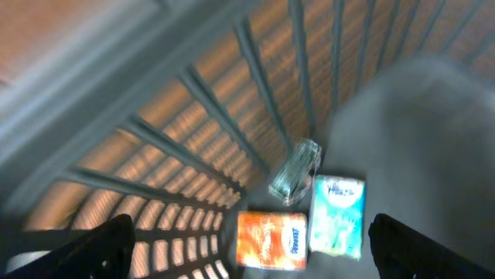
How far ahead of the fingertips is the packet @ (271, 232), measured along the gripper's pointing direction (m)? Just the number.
0.12
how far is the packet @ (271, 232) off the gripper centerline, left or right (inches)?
1 to the right
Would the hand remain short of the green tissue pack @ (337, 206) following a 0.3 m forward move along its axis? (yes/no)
no
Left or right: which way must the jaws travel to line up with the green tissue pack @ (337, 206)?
right
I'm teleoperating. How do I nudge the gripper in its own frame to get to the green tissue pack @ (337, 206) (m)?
0.09 to the right, 0.10 down, 0.12 forward
